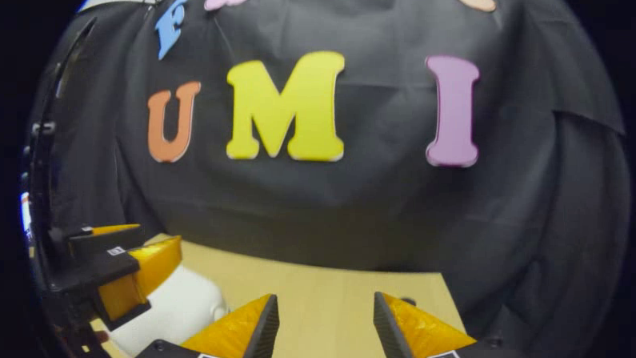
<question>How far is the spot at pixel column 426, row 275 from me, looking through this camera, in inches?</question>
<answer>That's 28.3 in.</answer>
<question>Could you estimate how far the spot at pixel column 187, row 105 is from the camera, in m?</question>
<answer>Roughly 0.814 m from the viewpoint.</answer>
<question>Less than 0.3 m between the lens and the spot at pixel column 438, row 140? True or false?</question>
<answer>False.</answer>
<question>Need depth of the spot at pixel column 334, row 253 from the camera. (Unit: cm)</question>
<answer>I'd say 78.2 cm.</answer>
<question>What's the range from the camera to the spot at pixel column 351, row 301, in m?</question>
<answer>About 0.605 m.</answer>
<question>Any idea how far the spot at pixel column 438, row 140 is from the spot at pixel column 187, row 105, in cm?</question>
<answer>81.1 cm or so.</answer>
